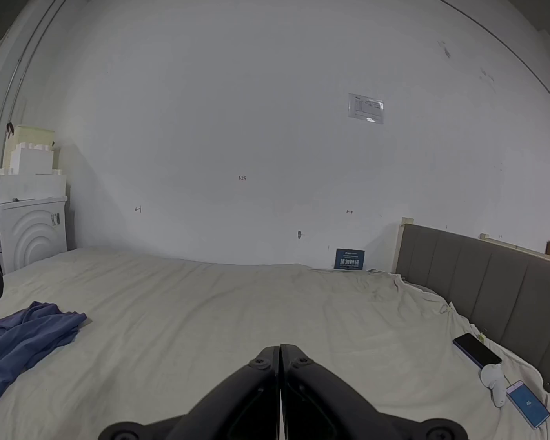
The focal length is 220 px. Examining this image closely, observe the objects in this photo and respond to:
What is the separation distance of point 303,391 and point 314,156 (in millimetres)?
1218

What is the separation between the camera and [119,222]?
121.7 centimetres

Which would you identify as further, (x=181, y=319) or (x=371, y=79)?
(x=371, y=79)

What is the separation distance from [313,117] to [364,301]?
3.244ft

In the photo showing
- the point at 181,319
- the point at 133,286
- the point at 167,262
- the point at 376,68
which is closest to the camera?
the point at 181,319

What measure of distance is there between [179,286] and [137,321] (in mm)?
280

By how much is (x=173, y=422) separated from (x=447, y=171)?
1.691m

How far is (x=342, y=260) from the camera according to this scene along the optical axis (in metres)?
1.231

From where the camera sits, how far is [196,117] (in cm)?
117.4

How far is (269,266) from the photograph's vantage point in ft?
3.813

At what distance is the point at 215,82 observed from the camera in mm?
1156

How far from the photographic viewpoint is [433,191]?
1195mm

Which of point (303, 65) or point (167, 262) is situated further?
point (303, 65)

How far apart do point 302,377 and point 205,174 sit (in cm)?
124.0

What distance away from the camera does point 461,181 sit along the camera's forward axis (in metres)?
1.186

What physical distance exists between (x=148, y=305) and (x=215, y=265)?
1.686 ft

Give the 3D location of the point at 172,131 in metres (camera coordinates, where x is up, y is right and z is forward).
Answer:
(0.538, -0.599, 1.180)

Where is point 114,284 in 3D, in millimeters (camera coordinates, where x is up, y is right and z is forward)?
(-224, -618, 685)

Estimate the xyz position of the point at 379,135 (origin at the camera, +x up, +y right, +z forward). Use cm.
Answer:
(51.5, 60.8, 117.7)

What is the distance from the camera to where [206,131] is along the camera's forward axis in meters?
1.182

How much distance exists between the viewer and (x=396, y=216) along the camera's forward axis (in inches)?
47.62

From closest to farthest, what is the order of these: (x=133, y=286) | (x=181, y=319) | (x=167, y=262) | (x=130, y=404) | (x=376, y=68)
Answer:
(x=130, y=404) < (x=181, y=319) < (x=133, y=286) < (x=167, y=262) < (x=376, y=68)

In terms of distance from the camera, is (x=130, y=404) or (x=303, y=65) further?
(x=303, y=65)
